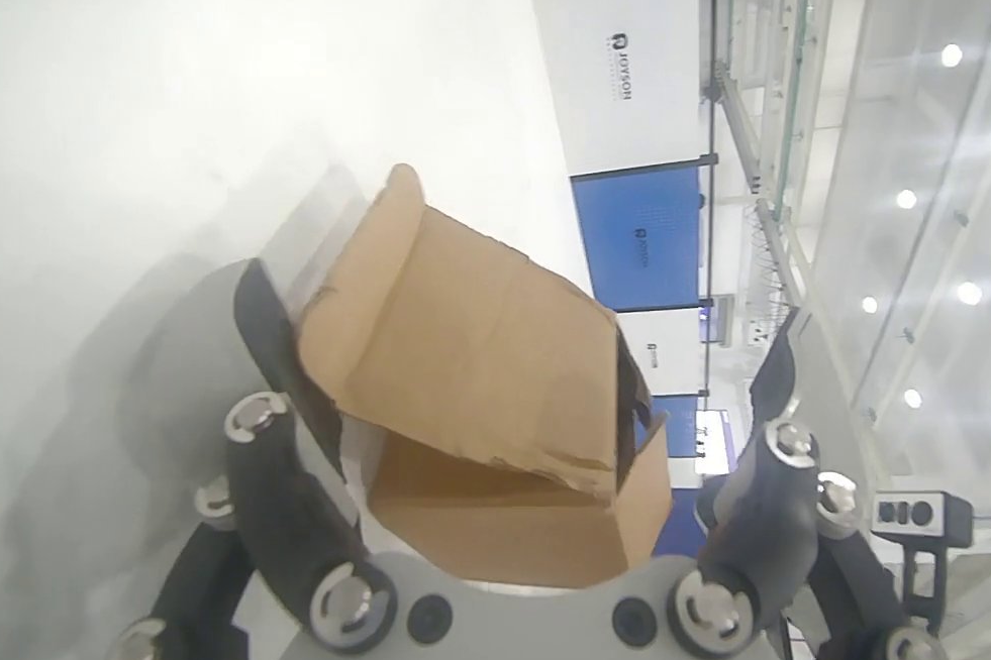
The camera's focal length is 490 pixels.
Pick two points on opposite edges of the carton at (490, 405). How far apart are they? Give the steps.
Real size ≈ 10.2 cm
Opposite edges: (399, 536), (575, 286)
Size in pixels = √((575 − 399)² + (536 − 286)²) = 306 px
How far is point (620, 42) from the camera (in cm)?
276.3
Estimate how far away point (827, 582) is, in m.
0.08
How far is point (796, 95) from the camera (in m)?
5.45
